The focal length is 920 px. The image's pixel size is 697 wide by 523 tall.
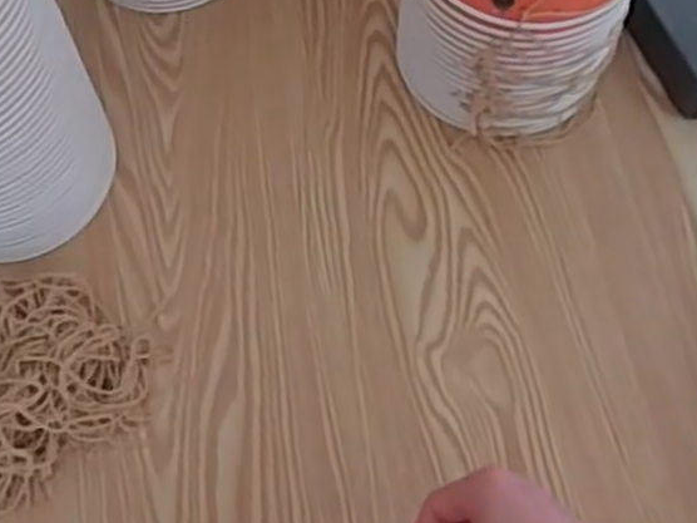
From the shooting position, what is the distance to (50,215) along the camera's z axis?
25.80 inches

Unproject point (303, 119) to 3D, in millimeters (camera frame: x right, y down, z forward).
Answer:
(-37, -117, 740)

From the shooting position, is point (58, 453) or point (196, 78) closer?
point (58, 453)

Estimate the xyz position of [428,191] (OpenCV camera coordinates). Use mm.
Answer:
(61, -56, 716)

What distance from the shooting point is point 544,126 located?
71.7cm

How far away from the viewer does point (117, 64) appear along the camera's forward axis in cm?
75.8

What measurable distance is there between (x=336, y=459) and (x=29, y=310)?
0.777ft

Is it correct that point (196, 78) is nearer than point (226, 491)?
No

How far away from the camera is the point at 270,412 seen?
0.655 meters

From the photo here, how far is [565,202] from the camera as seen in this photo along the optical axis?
2.343 feet

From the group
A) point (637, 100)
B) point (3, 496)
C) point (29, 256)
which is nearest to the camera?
point (3, 496)

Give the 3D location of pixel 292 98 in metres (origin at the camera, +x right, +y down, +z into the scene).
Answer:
(-0.046, -0.136, 0.747)

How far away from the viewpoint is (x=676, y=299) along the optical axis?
690 mm

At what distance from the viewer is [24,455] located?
0.610 metres

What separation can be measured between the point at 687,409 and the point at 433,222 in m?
0.215

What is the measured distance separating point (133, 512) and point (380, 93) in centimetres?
37.1

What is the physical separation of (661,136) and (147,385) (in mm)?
441

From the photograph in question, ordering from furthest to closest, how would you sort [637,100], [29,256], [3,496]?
[637,100] → [29,256] → [3,496]

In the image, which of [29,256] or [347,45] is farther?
[347,45]

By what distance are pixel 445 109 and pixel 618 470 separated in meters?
0.292

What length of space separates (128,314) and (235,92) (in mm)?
205

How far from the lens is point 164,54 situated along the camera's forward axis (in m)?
0.763

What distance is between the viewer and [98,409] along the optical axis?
0.630 meters
